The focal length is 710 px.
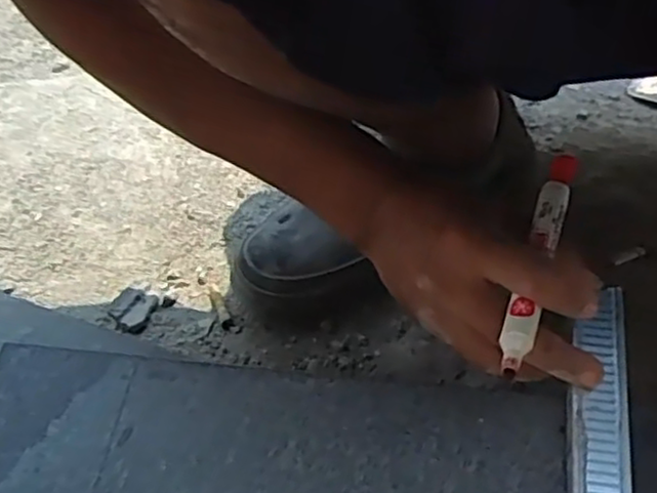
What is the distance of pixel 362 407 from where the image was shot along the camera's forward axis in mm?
364

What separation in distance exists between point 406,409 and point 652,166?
14.28 inches

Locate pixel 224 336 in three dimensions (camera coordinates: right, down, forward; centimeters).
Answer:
(-7.6, 6.9, 52.7)

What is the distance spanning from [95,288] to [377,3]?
413 millimetres

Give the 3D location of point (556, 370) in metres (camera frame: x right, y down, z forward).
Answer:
(0.111, 0.061, 0.335)

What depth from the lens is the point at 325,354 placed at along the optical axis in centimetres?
49.8

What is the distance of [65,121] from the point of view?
727 millimetres

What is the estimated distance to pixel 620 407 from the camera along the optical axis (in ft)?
1.100

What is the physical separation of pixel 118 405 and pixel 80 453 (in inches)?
1.23

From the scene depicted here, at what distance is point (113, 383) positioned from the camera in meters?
0.391

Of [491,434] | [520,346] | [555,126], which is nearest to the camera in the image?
[520,346]

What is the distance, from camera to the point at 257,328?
20.64 inches

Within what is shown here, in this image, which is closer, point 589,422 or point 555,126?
point 589,422

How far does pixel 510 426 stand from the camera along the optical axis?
348mm

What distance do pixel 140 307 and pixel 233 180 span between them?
155 millimetres

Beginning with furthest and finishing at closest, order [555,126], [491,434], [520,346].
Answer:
[555,126] > [491,434] > [520,346]

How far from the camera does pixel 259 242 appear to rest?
512 millimetres

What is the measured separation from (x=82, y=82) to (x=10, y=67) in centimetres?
17.1

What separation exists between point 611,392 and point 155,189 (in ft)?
1.439

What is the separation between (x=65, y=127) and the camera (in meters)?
0.720

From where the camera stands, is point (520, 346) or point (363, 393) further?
point (363, 393)

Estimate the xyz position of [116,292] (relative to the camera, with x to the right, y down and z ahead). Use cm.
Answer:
(-16.5, 3.9, 55.9)
